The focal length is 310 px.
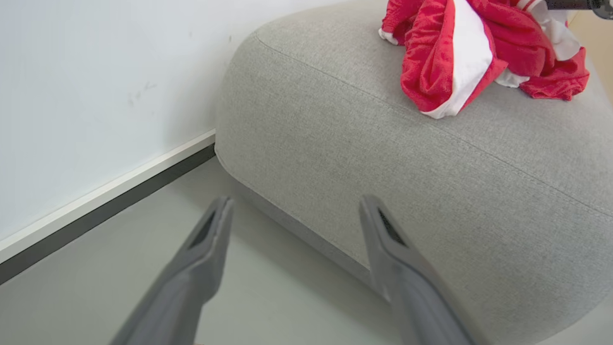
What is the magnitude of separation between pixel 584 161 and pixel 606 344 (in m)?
0.492

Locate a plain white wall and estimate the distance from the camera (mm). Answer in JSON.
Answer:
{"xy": [43, 66], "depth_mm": 329}

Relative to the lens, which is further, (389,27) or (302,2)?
(302,2)

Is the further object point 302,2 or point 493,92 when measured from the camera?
point 302,2

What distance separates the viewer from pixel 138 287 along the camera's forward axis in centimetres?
44.8

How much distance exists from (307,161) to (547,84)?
0.304 meters

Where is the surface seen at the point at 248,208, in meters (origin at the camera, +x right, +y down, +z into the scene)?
(-0.118, 0.072, 0.615)

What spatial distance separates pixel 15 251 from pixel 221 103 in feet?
1.168

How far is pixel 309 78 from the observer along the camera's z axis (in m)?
0.387

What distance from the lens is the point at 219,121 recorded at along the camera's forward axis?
0.487m

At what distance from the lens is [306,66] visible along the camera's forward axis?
39.2 cm

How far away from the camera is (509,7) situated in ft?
1.123

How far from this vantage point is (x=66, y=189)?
429 millimetres

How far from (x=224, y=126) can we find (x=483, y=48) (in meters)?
0.349

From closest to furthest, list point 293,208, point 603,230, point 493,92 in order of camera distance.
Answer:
point 603,230 → point 493,92 → point 293,208

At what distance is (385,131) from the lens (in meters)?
0.357

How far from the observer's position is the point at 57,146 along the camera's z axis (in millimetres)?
386

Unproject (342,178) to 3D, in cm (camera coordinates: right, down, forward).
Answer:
(4.4, 0.8, 39.3)
